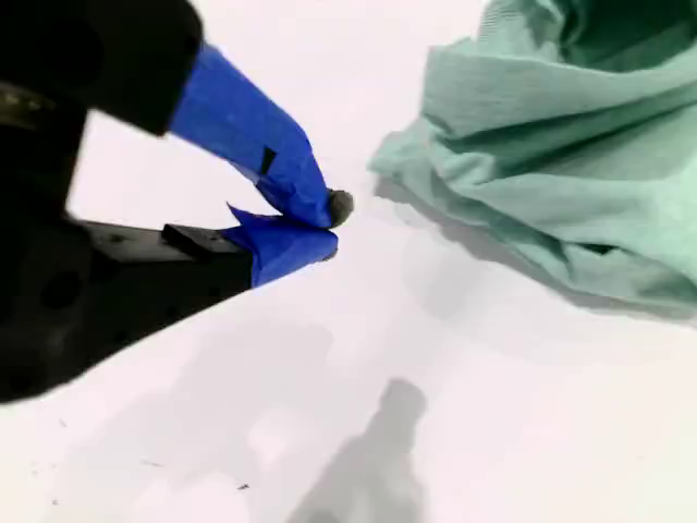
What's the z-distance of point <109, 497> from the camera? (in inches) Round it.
8 in
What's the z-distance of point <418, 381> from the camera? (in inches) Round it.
6 in
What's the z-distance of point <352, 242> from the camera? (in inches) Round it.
8 in
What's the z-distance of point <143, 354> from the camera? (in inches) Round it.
9 in
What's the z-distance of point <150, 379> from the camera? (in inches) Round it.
9 in
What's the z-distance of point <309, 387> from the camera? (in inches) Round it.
7 in
